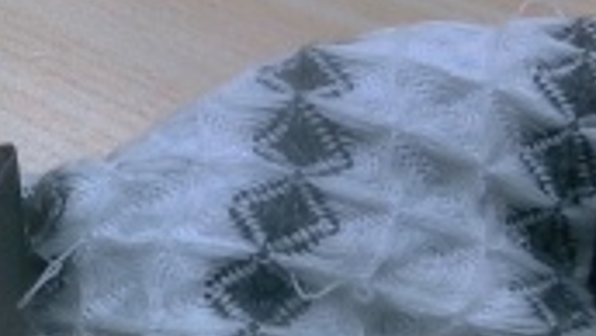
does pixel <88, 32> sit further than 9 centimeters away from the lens Yep.
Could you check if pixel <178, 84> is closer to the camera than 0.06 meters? Nope.
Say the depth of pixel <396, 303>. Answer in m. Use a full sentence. Looking through the camera, pixel <396, 303> is about 0.08 meters away.
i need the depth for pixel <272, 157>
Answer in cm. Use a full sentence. Seen from the camera, pixel <272, 157> lies at a depth of 8 centimeters.
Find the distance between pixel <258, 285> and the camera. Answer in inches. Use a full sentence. From the lens, pixel <258, 285> is about 3 inches away.
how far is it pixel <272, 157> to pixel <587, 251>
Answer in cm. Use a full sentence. The vector from pixel <272, 157> to pixel <587, 251> has a length of 4 centimeters.
